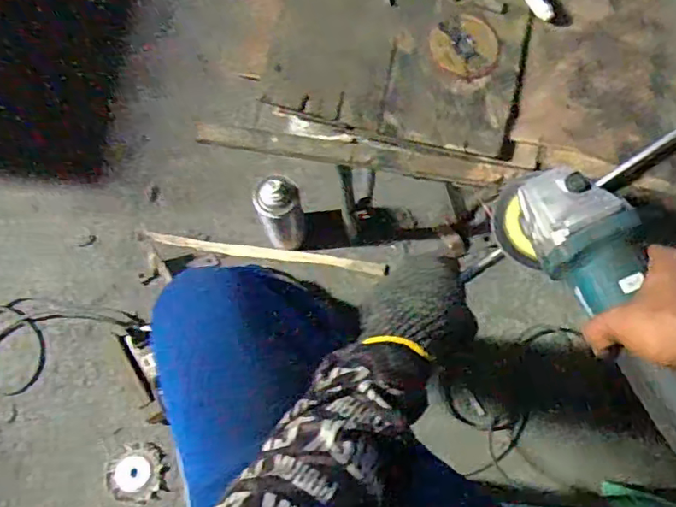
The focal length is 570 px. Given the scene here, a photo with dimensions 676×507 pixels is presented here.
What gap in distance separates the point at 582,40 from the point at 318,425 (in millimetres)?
462

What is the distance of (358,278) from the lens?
91.2cm

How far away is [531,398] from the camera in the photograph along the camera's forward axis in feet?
2.804

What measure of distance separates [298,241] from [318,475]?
575 mm

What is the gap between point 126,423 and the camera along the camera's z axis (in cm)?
89.0

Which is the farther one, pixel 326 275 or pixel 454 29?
pixel 326 275

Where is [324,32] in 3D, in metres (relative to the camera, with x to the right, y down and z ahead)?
(-0.013, -0.207, 0.539)

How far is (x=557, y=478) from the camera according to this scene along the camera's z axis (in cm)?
82.3

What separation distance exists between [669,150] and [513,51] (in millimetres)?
179

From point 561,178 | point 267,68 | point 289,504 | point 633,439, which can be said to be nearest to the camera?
point 289,504

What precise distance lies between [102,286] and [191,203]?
7.69 inches

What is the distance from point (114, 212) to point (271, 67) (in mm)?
490

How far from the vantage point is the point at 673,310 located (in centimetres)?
36.1

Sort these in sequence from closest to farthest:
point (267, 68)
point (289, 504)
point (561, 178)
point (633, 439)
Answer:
point (289, 504)
point (561, 178)
point (267, 68)
point (633, 439)

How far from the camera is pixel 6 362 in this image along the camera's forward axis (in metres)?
0.867

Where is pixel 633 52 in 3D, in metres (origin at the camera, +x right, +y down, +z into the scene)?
(0.298, -0.202, 0.572)

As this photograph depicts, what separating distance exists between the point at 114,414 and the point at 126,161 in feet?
1.305

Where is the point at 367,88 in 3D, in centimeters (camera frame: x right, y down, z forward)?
(2.8, -15.4, 53.6)

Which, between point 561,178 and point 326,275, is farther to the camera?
point 326,275

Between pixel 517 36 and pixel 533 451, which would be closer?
pixel 517 36

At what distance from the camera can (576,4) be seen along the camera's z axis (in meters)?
0.582

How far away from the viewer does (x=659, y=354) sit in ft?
1.199

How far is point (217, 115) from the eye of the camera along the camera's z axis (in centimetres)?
54.6
